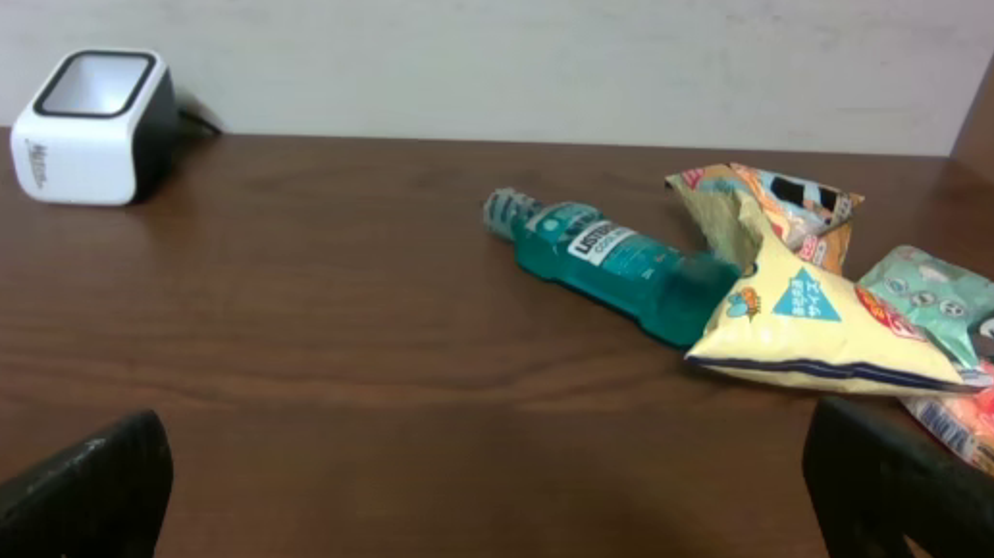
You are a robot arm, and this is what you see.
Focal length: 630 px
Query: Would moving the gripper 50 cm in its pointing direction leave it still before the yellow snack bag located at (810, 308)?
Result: no
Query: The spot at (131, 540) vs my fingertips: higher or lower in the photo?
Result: lower
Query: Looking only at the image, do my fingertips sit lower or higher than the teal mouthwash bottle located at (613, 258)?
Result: lower
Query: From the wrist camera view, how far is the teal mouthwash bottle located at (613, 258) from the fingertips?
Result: about 309 mm
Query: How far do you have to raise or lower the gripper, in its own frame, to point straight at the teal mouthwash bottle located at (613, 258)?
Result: down 104 mm
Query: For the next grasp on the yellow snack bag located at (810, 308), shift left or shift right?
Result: right
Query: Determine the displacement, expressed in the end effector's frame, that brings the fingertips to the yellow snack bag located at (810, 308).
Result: right 169 mm / down 94 mm / forward 201 mm
